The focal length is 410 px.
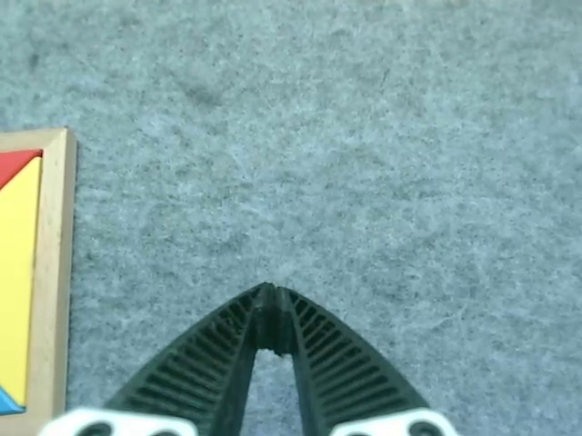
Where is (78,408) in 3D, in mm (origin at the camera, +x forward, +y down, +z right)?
(149, 69, -81)

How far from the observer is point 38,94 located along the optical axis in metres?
0.184

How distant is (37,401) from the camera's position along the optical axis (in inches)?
5.58

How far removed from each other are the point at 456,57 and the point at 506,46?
0.025m

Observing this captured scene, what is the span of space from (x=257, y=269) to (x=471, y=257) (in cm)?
8.4

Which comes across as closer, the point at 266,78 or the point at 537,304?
the point at 537,304

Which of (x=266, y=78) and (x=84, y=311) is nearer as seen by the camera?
(x=84, y=311)

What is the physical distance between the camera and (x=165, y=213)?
0.169m

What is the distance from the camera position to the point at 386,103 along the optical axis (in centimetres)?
18.3

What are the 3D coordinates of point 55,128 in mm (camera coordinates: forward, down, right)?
(170, -37, -101)

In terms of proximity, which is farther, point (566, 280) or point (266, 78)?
point (266, 78)

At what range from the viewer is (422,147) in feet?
0.580

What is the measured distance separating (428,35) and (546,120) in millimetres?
65

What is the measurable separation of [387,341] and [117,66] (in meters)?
0.167

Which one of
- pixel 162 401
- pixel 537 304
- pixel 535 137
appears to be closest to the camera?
pixel 162 401

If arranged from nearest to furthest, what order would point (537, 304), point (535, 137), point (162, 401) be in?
point (162, 401) < point (537, 304) < point (535, 137)

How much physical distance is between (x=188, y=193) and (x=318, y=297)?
6.9cm

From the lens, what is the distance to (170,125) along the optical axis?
180 millimetres

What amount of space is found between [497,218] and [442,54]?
0.262 feet

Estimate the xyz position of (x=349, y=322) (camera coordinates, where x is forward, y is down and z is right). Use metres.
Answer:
(0.156, 0.039, 0.019)

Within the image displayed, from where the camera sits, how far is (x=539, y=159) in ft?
0.575

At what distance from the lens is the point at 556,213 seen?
0.168 m

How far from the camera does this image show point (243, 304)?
0.375 feet
